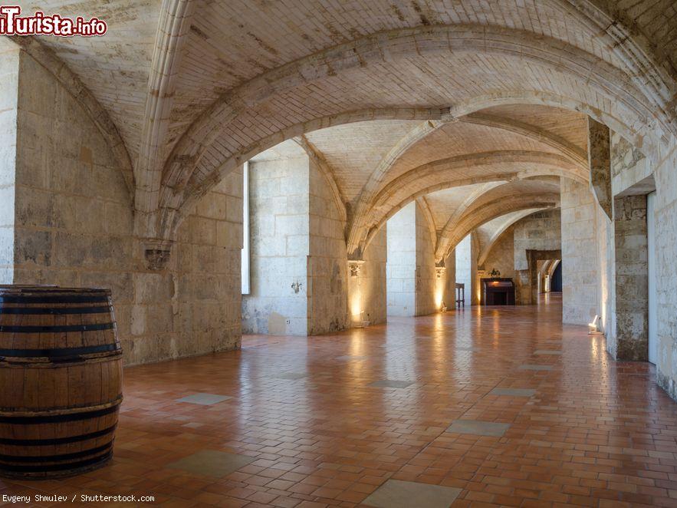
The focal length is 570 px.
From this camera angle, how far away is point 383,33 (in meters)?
6.33

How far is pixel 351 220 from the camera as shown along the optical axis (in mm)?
13191

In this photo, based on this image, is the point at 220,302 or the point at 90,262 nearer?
the point at 90,262

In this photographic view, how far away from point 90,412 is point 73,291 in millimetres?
631

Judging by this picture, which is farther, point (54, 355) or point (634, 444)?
point (634, 444)

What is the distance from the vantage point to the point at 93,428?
3022mm

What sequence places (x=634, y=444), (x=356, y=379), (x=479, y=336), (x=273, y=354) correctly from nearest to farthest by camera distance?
(x=634, y=444), (x=356, y=379), (x=273, y=354), (x=479, y=336)

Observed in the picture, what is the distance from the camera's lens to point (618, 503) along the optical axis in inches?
106

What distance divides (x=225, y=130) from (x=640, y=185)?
5.21 metres

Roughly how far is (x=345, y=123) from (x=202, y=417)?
6.03 m

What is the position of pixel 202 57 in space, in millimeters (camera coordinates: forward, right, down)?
(6313, -1495, -2166)

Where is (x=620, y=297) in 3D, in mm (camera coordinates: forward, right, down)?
(7447, 3638, 559)

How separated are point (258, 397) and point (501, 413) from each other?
6.96 feet

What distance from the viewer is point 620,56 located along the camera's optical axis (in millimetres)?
4632

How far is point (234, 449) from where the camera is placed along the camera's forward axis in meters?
3.60

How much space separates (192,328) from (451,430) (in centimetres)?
529

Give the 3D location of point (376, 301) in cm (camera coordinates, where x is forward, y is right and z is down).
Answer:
(1519, 101, 125)

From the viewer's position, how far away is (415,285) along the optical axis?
714 inches

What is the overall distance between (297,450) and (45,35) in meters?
5.02

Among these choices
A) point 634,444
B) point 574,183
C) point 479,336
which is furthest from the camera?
point 574,183

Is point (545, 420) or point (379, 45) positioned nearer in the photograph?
point (545, 420)

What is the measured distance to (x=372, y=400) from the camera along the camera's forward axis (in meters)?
5.11

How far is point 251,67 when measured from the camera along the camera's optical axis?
22.3ft
